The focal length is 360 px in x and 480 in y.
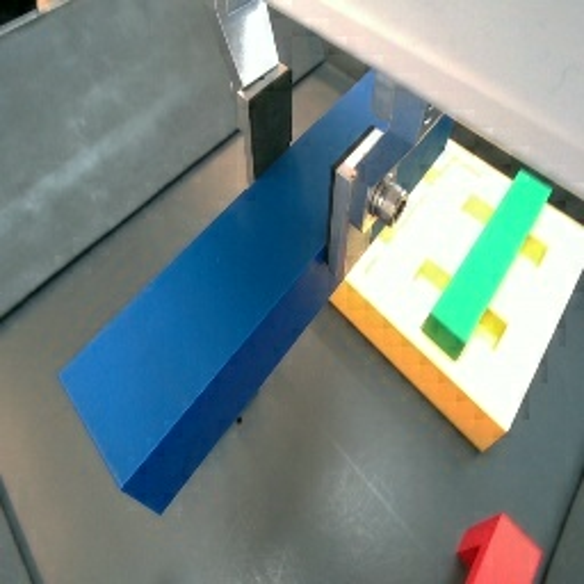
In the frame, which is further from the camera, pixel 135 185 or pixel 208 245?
pixel 135 185

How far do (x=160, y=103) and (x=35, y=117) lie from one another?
0.504 feet

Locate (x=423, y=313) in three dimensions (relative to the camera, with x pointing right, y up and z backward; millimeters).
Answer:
(139, -17, -358)

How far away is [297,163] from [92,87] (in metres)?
0.441

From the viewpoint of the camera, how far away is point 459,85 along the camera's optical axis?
59 mm

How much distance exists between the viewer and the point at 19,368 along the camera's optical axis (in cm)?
39.7

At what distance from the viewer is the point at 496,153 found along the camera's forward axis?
1.625 ft

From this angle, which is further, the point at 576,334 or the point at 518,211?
the point at 576,334

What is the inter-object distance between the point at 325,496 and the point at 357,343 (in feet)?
0.427

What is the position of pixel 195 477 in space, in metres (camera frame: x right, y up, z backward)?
(-0.088, -0.137, -0.346)

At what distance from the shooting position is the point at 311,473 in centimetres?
34.7

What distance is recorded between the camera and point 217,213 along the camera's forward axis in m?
0.493

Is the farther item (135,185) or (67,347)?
(135,185)

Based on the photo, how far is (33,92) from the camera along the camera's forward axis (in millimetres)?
433

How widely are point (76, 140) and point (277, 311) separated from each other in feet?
1.492

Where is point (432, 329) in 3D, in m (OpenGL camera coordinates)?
(0.140, -0.027, -0.339)

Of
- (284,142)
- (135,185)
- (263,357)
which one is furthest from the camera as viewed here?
(135,185)

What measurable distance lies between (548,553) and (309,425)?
227mm

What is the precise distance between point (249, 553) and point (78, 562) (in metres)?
0.154

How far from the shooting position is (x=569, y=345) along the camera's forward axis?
399mm

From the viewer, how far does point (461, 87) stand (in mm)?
59

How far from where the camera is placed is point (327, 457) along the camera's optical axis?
35.3 centimetres

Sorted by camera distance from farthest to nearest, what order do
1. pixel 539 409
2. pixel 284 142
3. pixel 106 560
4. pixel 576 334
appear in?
pixel 576 334
pixel 539 409
pixel 106 560
pixel 284 142
